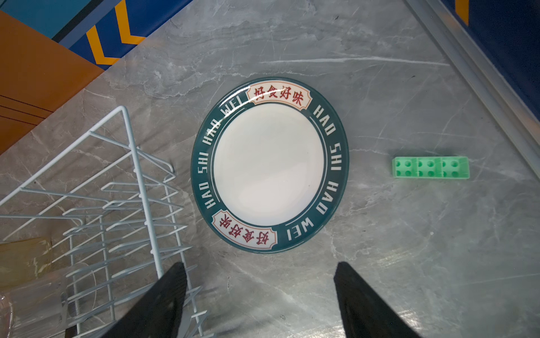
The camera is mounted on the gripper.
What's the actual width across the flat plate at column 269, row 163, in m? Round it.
0.20 meters
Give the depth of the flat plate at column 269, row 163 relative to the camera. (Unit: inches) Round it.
10 inches
